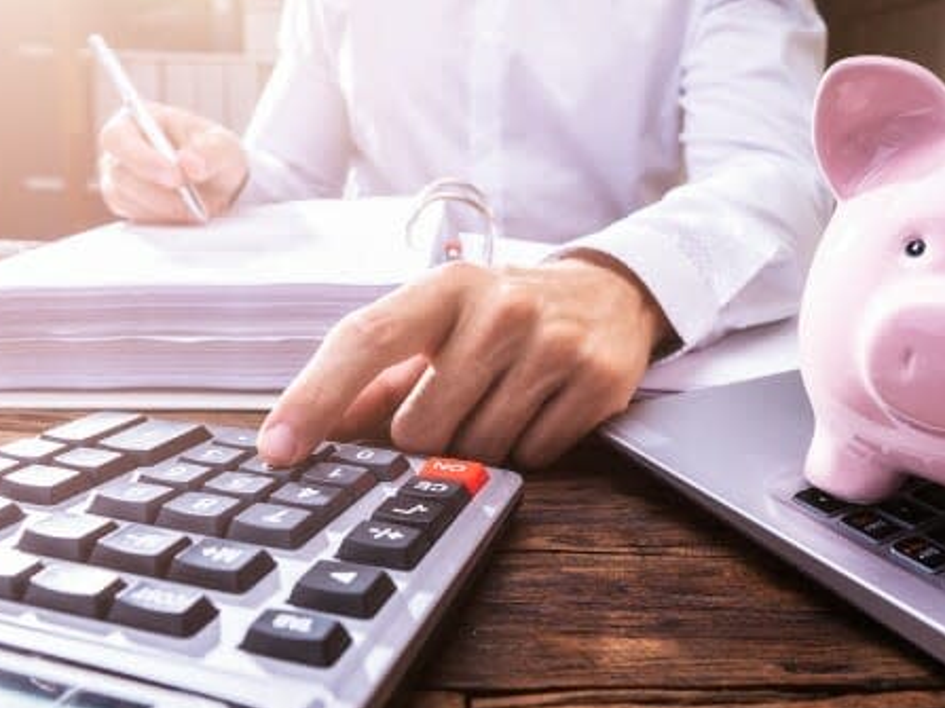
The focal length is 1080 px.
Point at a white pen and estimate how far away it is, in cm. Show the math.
Position in the image: (144, 119)
Opposite edges: (91, 34), (206, 220)
Size in the image = √((206 − 91)² + (220 − 34)²) = 219 px
True size ≈ 13.4 cm
Distance = focal length × true size ÷ size in the image = 1080 × 13.4 ÷ 219 = 66.1 cm
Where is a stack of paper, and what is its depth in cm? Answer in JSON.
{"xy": [174, 301], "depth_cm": 47.4}
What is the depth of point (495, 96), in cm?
89.1
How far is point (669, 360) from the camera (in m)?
0.53
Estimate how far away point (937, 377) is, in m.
0.28
